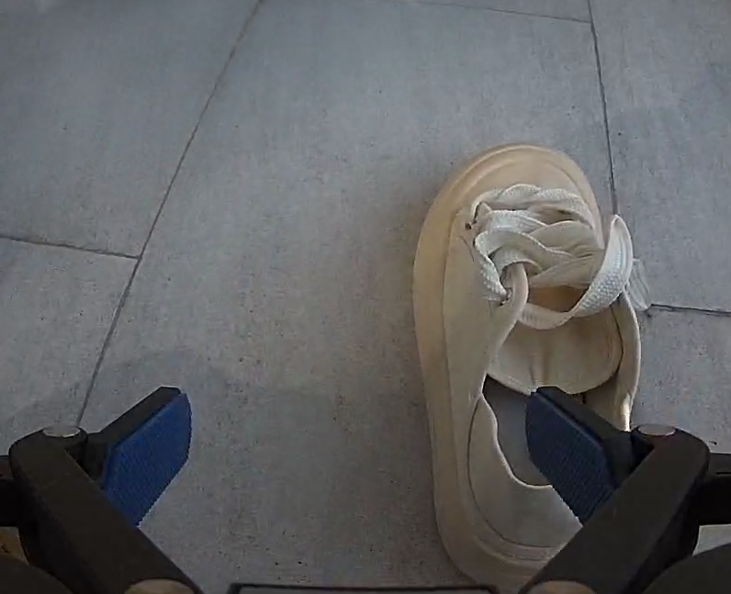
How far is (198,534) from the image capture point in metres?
0.335

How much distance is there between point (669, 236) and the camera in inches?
16.85

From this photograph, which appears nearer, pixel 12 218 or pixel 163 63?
pixel 12 218

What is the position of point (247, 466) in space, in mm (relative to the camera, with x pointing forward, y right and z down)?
(355, -62, 91)

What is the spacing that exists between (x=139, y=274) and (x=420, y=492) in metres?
0.219

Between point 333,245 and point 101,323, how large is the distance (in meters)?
0.154

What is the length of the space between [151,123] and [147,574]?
475 millimetres

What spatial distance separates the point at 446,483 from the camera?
0.315 metres

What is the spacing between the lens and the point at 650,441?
10.9cm

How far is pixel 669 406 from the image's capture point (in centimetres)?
36.6

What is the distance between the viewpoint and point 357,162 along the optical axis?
0.466 m

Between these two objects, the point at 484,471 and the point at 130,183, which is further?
the point at 130,183

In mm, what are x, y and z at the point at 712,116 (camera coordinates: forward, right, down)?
(489, 280, -141)

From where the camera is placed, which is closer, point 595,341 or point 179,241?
point 595,341

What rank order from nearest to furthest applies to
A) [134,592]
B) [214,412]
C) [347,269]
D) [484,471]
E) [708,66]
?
1. [134,592]
2. [484,471]
3. [214,412]
4. [347,269]
5. [708,66]

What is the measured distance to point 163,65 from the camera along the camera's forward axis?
0.528 meters

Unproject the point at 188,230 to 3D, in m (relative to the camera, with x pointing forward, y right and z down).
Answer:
(0.437, -0.116, -0.042)

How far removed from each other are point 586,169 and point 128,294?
31.9 centimetres

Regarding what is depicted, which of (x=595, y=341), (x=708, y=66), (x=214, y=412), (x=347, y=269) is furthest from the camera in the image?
(x=708, y=66)

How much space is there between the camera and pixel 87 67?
531 mm

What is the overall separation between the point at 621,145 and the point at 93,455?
0.452m

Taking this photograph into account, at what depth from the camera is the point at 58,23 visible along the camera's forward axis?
0.568 m

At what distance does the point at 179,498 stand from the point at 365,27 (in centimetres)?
40.3
